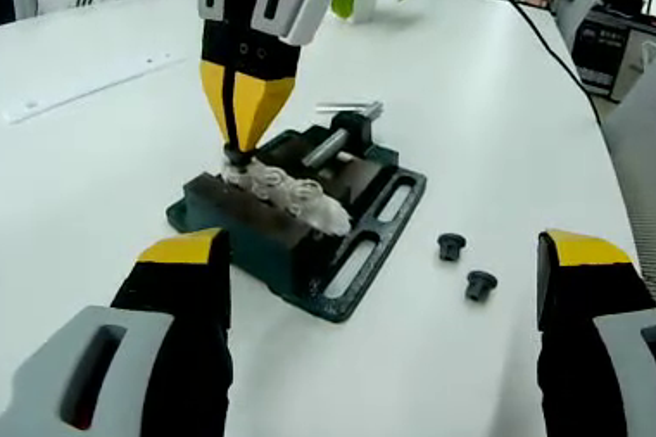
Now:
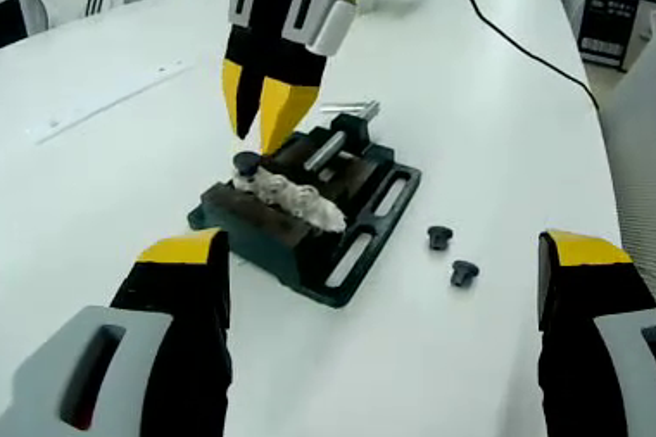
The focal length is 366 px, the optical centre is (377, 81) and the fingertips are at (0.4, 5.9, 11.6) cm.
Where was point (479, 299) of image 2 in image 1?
[495, 311]
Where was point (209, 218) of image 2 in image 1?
[192, 211]
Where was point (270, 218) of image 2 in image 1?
[262, 215]
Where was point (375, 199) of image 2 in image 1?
[378, 204]
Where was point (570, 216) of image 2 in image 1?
[573, 219]
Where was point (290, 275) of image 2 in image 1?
[283, 281]
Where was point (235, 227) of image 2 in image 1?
[221, 222]
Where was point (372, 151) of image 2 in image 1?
[374, 152]
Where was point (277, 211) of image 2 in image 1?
[271, 207]
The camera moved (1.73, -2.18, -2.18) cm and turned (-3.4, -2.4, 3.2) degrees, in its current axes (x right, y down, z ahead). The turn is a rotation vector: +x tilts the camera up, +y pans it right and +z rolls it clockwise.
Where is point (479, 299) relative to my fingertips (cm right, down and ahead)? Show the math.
In image 1: (495, 311)
Lens distortion: too large to triangulate
Estimated depth ≈ 20.7 cm
Right of the camera ≈ 6.8 cm
Down from the camera ≈ 14.6 cm
From the fingertips = (right, down, depth) - fingertips = (6.8, 14.6, 20.7) - (0.4, 5.9, 11.6) = (6.4, 8.7, 9.1) cm
Would closing now pinch that exact spot? no
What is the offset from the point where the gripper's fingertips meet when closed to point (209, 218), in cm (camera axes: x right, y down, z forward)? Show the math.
In image 1: (192, 211)
Lens distortion: noticeable, but triangulation still works here
With the camera's turn undone = (192, 211) rotated by (3.4, 2.4, -3.2) degrees = (221, 194)
Disparity in y = 194 - 218 = -24 px
Pixels from centre = 194 - 81 = 113 px
Depth = (focal length · move down - pixels from centre · move ahead) / disparity = (366 · (-2.18) - 113 · (-2.18)) / (-24) = (-797.88 - (-246.34)) / (-24) = -551.54 / (-24) = 23.0 cm
Right of the camera ≈ -12.1 cm
Down from the camera ≈ 9.9 cm
From the fingertips = (right, down, depth) - fingertips = (-12.1, 9.9, 23.0) - (0.4, 5.9, 11.6) = (-12.5, 4.0, 11.4) cm
Would closing now pinch that exact spot? no
